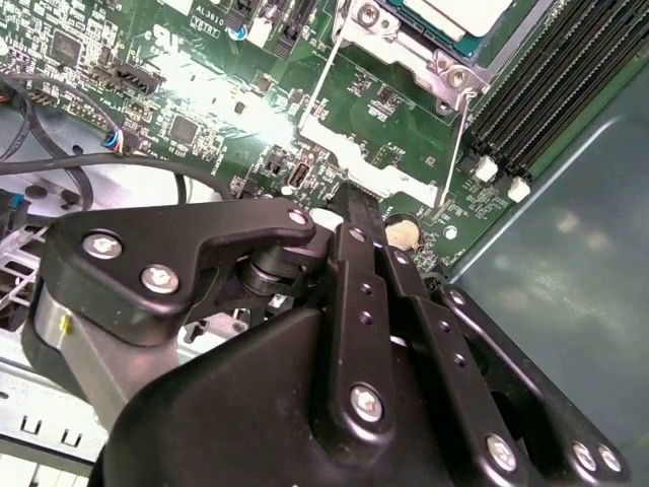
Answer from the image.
Question: Checking: how far is the surface at (441, 201) from the surface at (116, 341) in centimetres?
Answer: 16.9

Question: Checking: how far is the surface at (107, 66) from the surface at (39, 409) in centimetres?
Answer: 16.0

Question: Checking: how far is the surface at (391, 432) from the surface at (30, 44) in centimetres?
Answer: 21.5

Question: Of the surface at (391, 432) and the surface at (441, 201), which one is farther from the camera?
Answer: surface at (441, 201)

Question: depth from camera for the surface at (30, 44)
In centimetres, please.
Answer: 17.6

